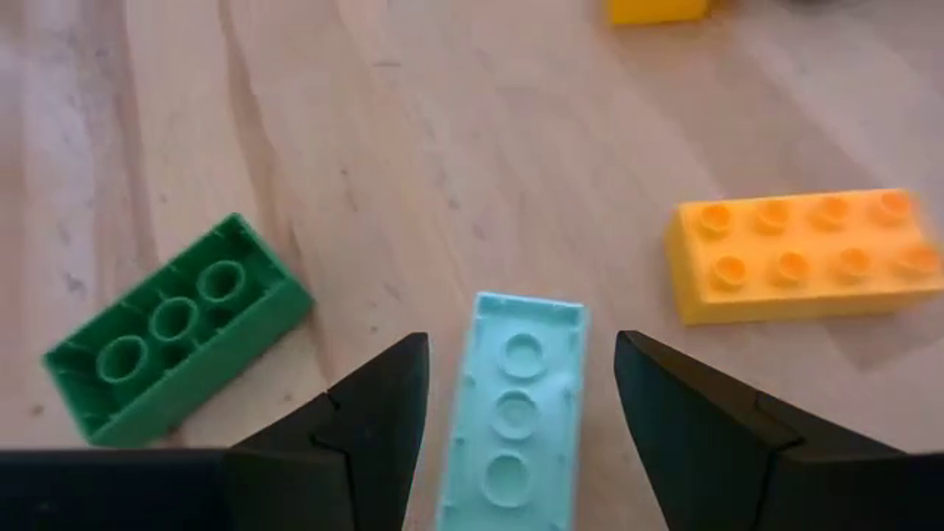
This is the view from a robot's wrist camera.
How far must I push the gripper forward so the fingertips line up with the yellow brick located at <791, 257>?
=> 2.7 cm
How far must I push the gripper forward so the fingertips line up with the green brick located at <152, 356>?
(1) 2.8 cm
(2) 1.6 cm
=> 2
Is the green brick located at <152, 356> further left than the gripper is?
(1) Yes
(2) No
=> 1
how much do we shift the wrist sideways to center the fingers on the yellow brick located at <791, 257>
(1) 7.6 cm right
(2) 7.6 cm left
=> 1
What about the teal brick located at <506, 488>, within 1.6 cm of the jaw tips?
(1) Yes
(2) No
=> 2
